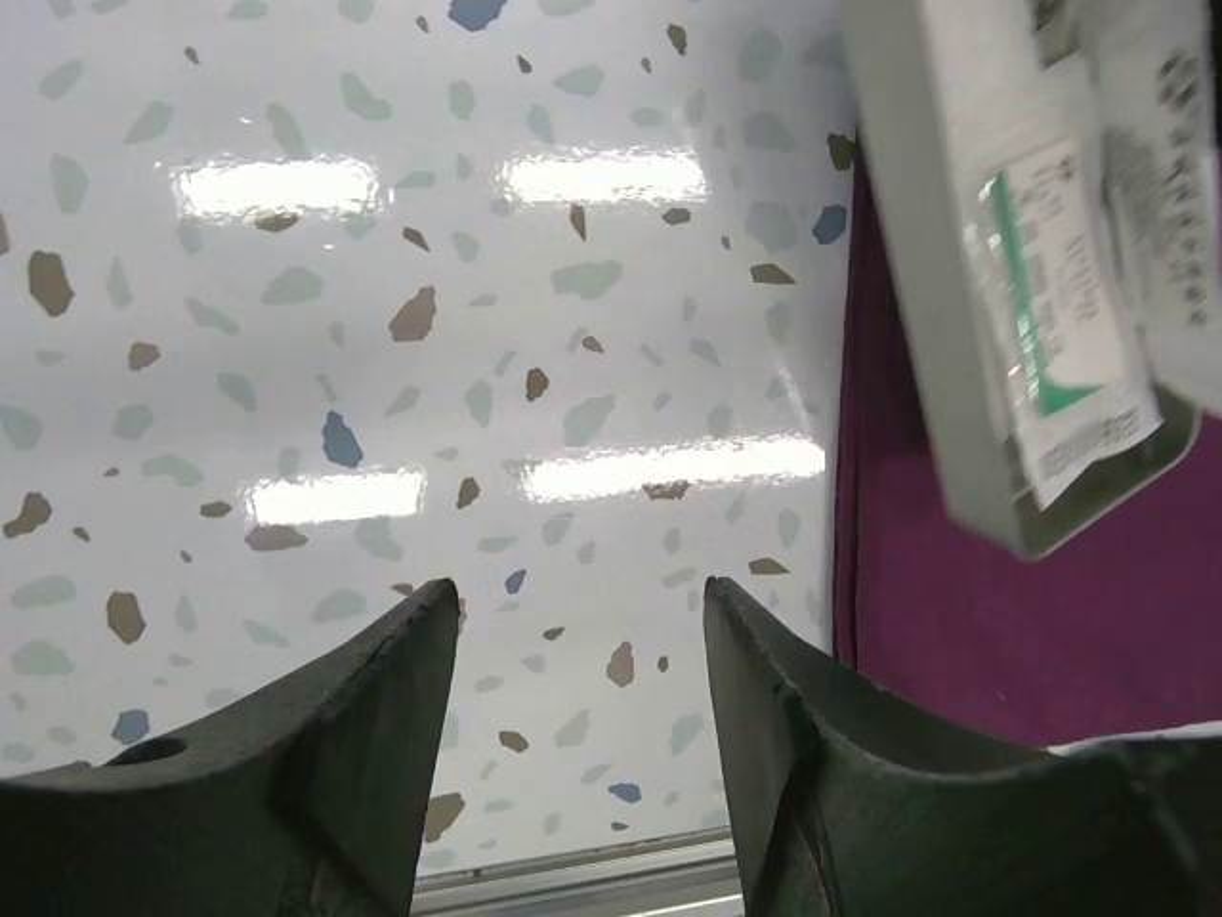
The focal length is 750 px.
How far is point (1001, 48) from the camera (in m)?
0.205
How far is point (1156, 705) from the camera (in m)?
0.366
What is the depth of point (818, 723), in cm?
7.8
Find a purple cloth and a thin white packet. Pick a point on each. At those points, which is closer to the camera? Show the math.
Purple cloth: pixel (1096, 639), depth ≈ 34.9 cm
Thin white packet: pixel (1079, 396), depth ≈ 24.0 cm
Comparison: 24.0 < 34.9
Closer to the camera: thin white packet
